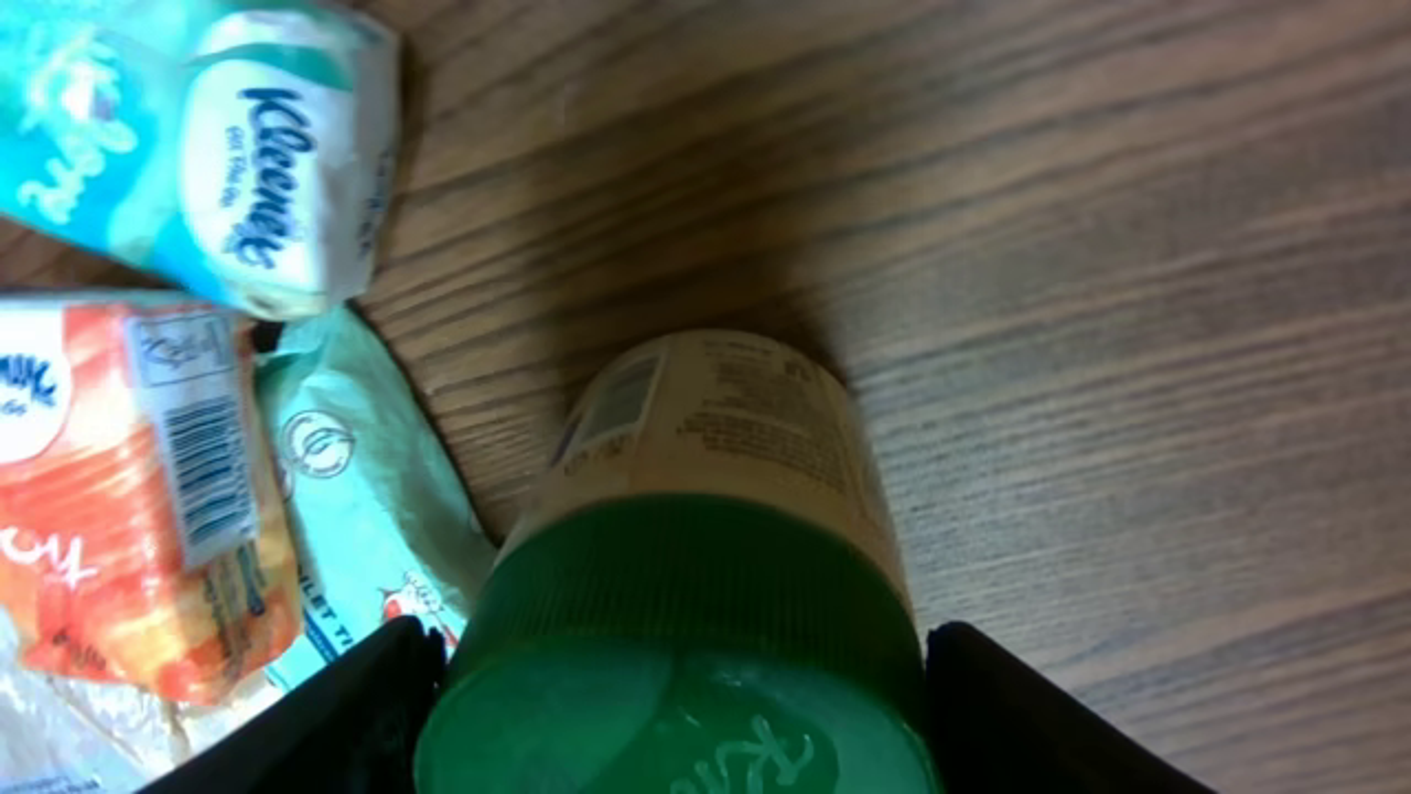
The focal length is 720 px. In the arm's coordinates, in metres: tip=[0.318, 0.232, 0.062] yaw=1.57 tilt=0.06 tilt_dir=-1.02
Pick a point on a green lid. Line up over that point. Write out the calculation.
Green lid: at (686, 640)
Where the gripper would land: (718, 410)
Error right in the picture ~ 0.000 m
Error up in the picture ~ 0.021 m (measured parallel to the ground, though from here the point appears below the landing spot)
Picture right, in the arm's axes = (cos(yaw), sin(yaw)) = (cos(1.57), sin(1.57)) = (0.001, 1.000)
Picture up, in the arm's axes = (-sin(yaw), cos(yaw)) = (-1.000, 0.001)
Move = error right * picture right + error up * picture up = 0.000 * (0.001, 1.000) + 0.021 * (-1.000, 0.001) = (-0.021, 0.000) m
Goal = tip + move = (0.318, 0.232) + (-0.021, 0.000) = (0.297, 0.232) m
Distance to move = sqrt((-0.021)**2 + 0.000**2) = 0.021 m
Lined up before the move (within 0.02 m)? 0.021 >= 0.02, so no
